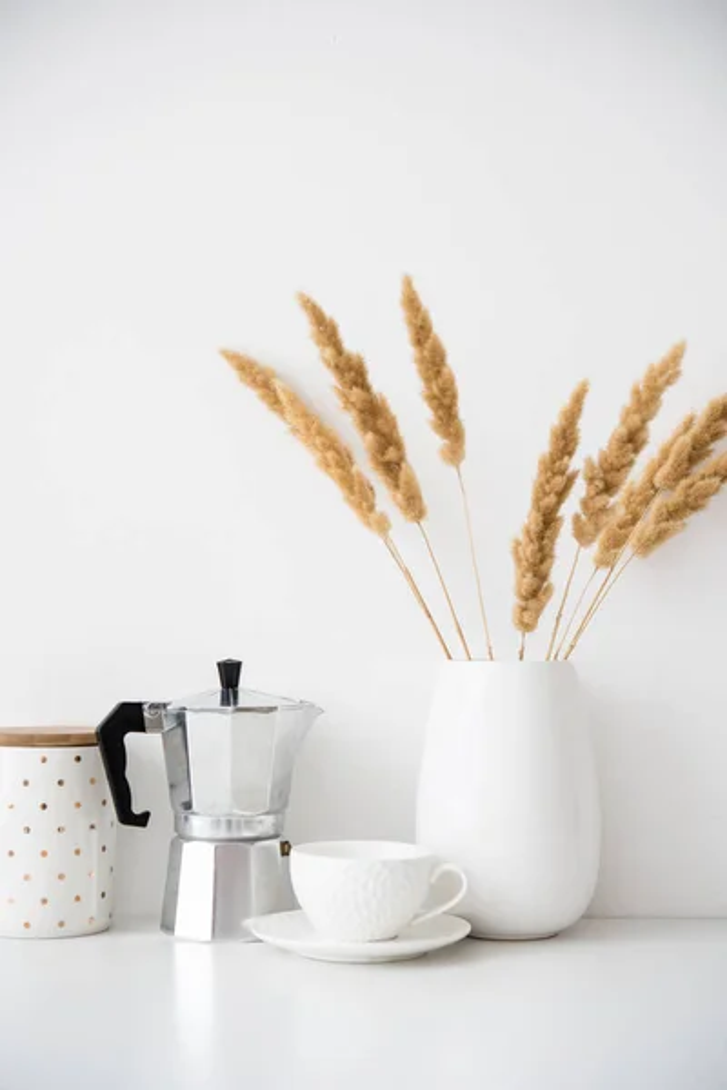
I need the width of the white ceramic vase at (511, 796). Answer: 0.13 m.
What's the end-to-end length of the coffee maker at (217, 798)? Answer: 0.20 m.
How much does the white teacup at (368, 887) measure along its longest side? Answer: 0.12 m.
